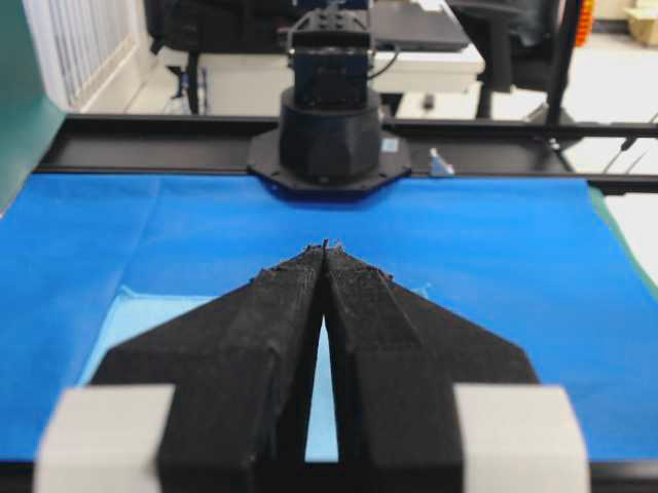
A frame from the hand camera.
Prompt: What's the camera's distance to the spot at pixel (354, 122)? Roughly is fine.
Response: 75 centimeters

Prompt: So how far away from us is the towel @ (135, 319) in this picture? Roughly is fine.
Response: 59 centimeters

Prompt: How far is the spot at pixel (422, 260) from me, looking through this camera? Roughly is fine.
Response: 68 centimeters

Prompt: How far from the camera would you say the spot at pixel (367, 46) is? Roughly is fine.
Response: 71 centimeters

